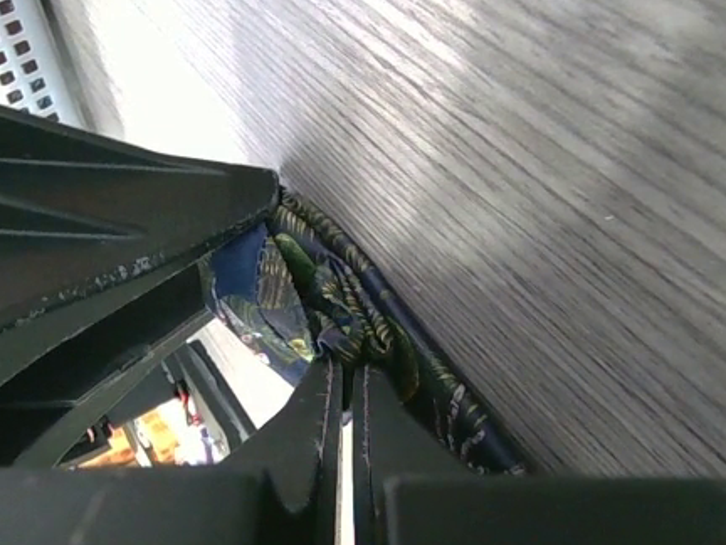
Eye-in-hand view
Camera distance of the point at (227, 142)? Answer in mm. Roughly is fine. Format: JSON
=> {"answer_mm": 193}
How far apart, point to point, are the point at (360, 397) and the point at (642, 174)? Answer in mm. Roughly is fine. Format: JSON
=> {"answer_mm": 60}
Could you estimate how far the point at (547, 320) is from the camera? Answer in mm. Roughly is fine. Format: JSON
=> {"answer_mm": 99}
Which is nearest the camera out of the point at (360, 397) and the point at (323, 189)? Format: JSON
=> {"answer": "point at (360, 397)"}
